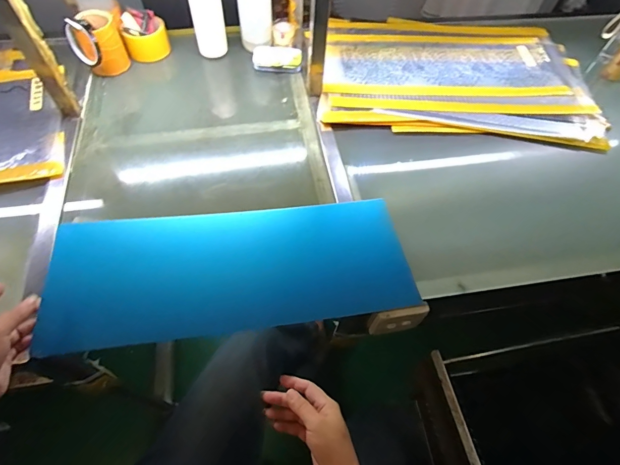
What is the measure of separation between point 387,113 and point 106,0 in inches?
25.36

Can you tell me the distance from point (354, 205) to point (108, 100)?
55.5 cm

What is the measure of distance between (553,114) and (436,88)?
261mm

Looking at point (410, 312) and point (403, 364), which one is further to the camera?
point (403, 364)

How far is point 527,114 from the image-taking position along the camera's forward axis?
81.6 cm

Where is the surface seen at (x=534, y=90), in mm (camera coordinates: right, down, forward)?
(521, -330, 852)

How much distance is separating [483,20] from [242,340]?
104.4 centimetres

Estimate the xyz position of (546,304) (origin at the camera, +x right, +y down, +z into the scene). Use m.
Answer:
(0.447, 0.137, 0.695)

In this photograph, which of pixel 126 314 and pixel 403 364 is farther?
pixel 403 364

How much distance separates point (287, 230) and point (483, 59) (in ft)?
2.259

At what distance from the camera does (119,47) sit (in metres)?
0.774

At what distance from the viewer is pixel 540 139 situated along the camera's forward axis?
0.779m

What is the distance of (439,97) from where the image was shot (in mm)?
827

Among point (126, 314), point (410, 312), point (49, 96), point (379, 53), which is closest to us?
point (126, 314)

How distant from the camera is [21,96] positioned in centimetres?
71.7

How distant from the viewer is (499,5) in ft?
4.953

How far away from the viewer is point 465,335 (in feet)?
2.576

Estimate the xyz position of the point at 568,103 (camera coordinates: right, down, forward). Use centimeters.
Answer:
(58.5, -29.3, 83.1)

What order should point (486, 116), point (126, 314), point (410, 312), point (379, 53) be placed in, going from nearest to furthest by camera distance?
point (126, 314) < point (410, 312) < point (486, 116) < point (379, 53)

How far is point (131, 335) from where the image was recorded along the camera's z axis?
1.619 ft

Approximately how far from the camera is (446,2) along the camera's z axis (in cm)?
169.1

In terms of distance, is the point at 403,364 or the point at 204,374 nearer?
the point at 204,374

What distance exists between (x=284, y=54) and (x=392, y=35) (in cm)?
29.7
